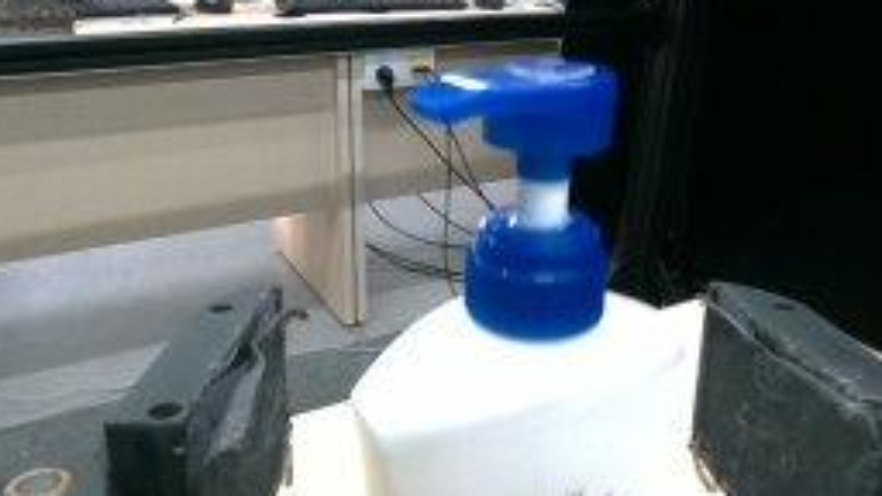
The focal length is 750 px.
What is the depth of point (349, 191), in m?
1.727
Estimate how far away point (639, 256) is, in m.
1.563
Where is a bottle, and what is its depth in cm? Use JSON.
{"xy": [511, 401], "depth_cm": 18.1}
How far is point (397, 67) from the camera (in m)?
1.630
